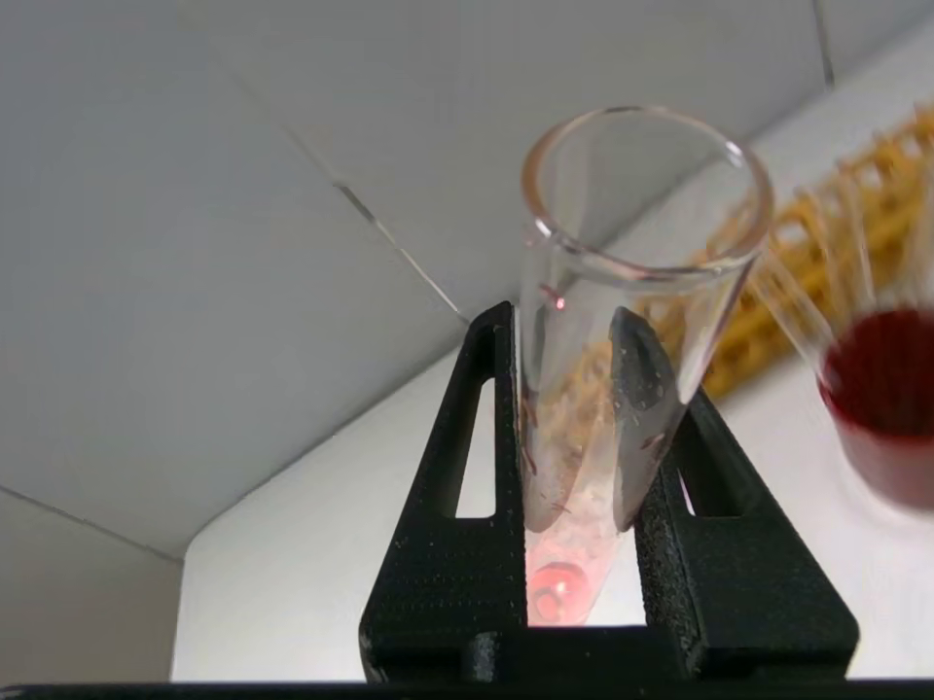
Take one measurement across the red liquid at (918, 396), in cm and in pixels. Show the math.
Physical size ≈ 10.0 cm
Opposite edges: (902, 502), (933, 309)
Size in pixels = √((933 - 902)² + (502 - 309)²) = 195 px
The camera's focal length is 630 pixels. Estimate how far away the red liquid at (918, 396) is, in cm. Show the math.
Depth = focal length × physical size / size in pixels = 630 × 10.0 / 195 = 32.3 cm
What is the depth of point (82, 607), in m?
0.684
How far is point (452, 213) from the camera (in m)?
0.545
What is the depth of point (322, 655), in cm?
48.7
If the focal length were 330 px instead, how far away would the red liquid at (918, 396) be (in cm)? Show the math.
Depth = focal length × physical size / size in pixels = 330 × 10.0 / 195 = 16.9 cm
